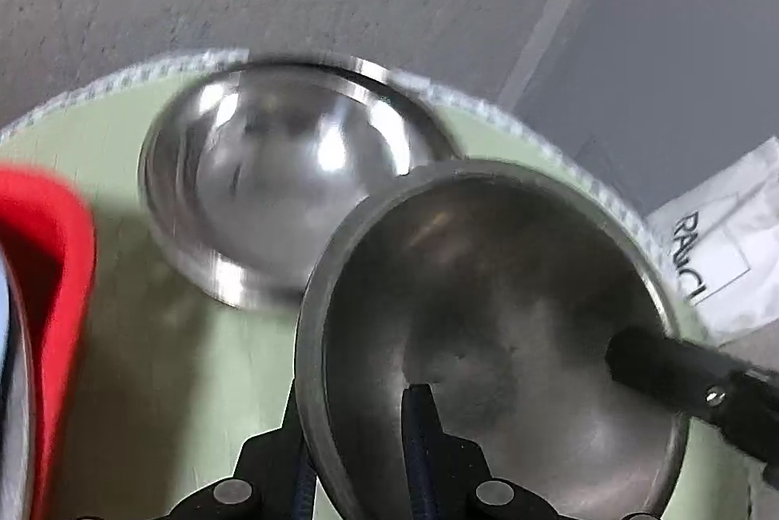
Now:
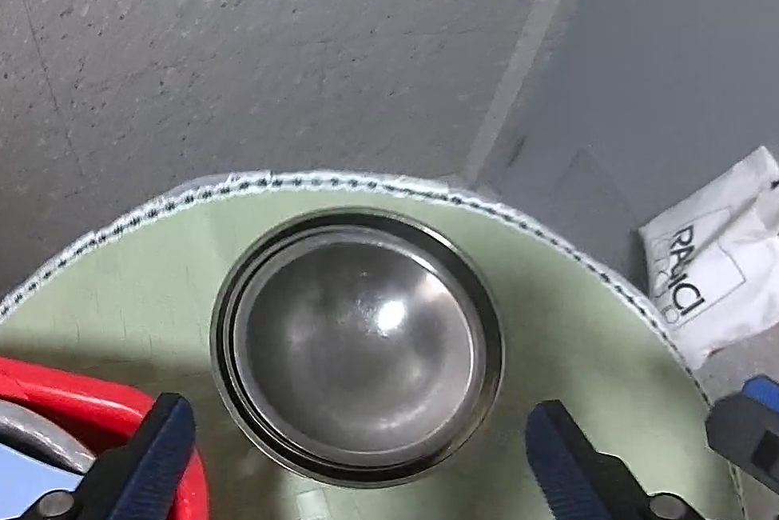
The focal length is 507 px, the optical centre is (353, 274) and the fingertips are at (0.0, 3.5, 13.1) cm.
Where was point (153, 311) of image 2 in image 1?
[108, 166]
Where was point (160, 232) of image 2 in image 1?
[131, 101]
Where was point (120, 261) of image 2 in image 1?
[87, 123]
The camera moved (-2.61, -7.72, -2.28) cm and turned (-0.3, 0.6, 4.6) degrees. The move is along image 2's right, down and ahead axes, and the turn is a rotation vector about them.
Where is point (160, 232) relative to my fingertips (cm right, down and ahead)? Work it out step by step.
In image 1: (131, 101)
Lens distortion: too large to triangulate
Estimated depth ~ 33.2 cm
Right of the camera ~ -13.3 cm
Down from the camera ~ -2.9 cm
From the fingertips = (right, down, depth) - fingertips = (-13.3, -2.9, 33.2) - (0.0, 3.5, 13.1) = (-13.3, -6.4, 20.1) cm
Between the fingers? no
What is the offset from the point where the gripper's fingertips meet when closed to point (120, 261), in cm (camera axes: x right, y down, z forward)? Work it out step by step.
In image 1: (87, 123)
Lens distortion: too large to triangulate
Estimated depth ~ 31.6 cm
Right of the camera ~ -15.7 cm
Down from the camera ~ -0.9 cm
From the fingertips = (right, down, depth) - fingertips = (-15.7, -0.9, 31.6) - (0.0, 3.5, 13.1) = (-15.7, -4.4, 18.5) cm
Between the fingers? no
